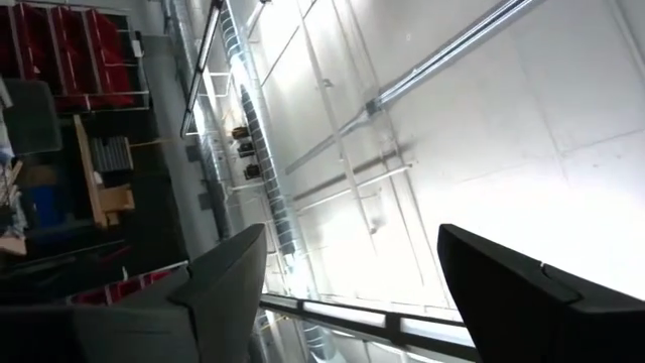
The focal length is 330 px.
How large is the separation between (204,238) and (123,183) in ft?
4.329

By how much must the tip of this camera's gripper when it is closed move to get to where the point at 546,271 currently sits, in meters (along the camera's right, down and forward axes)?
(0.038, 0.000, -0.039)

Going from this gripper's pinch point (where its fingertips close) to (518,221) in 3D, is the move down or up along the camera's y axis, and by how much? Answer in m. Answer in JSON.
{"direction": "down", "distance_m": 0.187}

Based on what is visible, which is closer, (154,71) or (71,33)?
(71,33)

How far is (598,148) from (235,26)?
3851 millimetres

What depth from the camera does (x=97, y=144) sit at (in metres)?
4.253

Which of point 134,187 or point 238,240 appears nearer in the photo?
point 238,240

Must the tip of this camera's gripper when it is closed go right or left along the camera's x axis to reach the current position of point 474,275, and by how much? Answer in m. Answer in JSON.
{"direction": "right", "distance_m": 0.029}

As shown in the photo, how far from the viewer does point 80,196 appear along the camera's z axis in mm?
3851

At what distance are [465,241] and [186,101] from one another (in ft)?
18.323

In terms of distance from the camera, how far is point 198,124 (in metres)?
5.002

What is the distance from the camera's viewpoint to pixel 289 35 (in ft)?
11.439

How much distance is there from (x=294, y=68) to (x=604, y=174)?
9.527ft

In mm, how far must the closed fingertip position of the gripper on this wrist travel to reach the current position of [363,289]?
3245

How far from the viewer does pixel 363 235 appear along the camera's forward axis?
303.6 cm

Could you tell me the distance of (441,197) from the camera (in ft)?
7.280

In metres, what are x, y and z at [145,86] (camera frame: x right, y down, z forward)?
(-2.556, -1.401, 4.623)

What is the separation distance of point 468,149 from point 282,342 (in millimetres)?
3705

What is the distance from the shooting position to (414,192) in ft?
7.948

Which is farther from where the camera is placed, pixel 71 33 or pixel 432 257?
pixel 71 33

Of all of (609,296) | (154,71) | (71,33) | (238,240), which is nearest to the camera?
(609,296)

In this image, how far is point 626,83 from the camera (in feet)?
4.431

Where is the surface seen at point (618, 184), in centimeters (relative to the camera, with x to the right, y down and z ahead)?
(129.1, -0.2, 142.0)

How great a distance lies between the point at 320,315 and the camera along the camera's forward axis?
246.3cm

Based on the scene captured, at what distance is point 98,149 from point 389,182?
3876 millimetres

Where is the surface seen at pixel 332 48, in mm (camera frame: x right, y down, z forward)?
(66, -1235, 2968)

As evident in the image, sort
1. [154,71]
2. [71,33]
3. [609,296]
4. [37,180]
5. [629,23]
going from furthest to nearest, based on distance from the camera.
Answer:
1. [154,71]
2. [71,33]
3. [37,180]
4. [629,23]
5. [609,296]
